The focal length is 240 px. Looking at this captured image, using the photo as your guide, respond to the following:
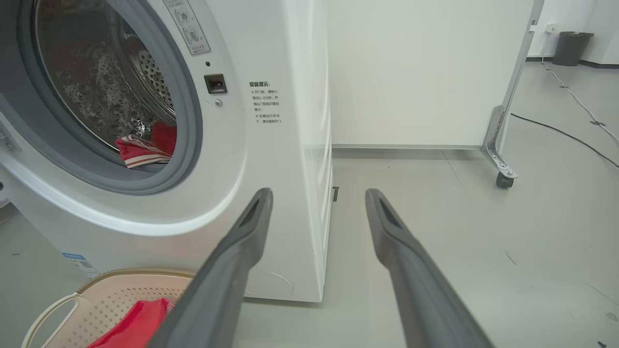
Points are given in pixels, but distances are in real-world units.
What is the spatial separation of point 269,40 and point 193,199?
247 mm

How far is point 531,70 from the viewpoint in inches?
81.39

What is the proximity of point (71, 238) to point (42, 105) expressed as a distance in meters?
0.242

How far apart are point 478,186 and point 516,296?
39.2 cm

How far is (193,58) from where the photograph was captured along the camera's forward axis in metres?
0.238

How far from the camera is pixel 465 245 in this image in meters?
0.579

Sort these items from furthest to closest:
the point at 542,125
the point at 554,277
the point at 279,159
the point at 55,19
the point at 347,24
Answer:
1. the point at 542,125
2. the point at 347,24
3. the point at 554,277
4. the point at 55,19
5. the point at 279,159

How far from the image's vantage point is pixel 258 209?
92 mm

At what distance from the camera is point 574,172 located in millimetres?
767

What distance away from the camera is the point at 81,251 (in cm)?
46.2

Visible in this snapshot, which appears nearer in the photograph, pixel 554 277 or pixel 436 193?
pixel 554 277

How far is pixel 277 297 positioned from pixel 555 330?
0.510 metres

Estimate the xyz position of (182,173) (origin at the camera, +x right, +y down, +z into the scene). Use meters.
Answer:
(-0.171, -0.025, 0.325)

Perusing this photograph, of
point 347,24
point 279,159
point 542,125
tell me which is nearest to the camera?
point 279,159

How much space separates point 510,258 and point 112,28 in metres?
1.042

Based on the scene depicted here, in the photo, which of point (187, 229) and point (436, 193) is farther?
point (436, 193)

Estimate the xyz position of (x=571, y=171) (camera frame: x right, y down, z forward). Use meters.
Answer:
(0.913, -0.070, 0.777)

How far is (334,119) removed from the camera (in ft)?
2.774

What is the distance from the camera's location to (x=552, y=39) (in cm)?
246.1

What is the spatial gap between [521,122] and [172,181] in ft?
4.998

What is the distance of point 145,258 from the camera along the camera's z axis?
0.439m

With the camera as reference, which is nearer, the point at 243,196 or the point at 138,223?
the point at 243,196

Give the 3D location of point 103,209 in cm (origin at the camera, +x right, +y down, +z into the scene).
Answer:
(-34.2, 2.9, 39.5)
